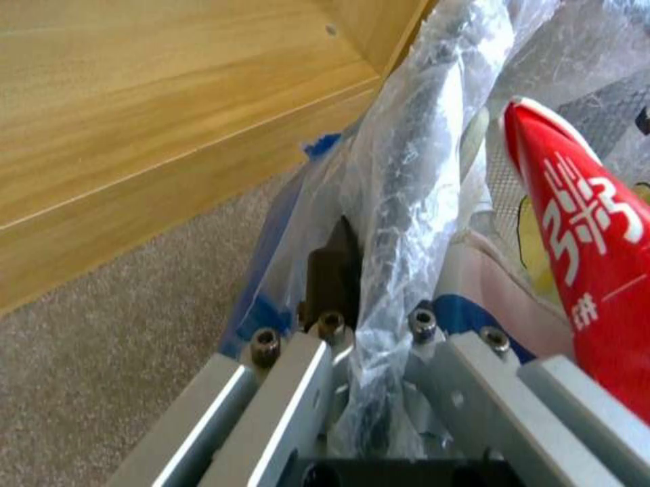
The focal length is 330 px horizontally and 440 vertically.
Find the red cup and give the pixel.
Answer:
[596,270]

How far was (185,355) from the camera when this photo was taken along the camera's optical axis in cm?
28.6

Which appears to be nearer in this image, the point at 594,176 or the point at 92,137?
the point at 594,176

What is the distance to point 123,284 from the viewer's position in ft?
0.936

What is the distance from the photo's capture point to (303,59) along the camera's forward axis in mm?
360

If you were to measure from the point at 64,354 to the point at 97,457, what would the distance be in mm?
65

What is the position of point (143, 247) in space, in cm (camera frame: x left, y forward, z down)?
(16.5, 30.2, 0.1)

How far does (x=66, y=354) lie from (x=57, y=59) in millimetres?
171

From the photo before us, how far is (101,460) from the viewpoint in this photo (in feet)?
0.786

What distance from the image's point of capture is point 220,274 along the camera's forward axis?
12.68 inches

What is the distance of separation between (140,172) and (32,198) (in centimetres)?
6.3

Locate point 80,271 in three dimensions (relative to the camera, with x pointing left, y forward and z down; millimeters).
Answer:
(200, 269, 16)

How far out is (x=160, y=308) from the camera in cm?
29.1

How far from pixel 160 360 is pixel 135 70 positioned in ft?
0.602

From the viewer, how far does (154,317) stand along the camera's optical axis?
287 millimetres

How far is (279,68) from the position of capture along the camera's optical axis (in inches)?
13.33

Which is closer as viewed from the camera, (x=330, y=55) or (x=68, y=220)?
(x=68, y=220)

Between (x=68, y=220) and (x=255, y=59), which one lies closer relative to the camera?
(x=68, y=220)
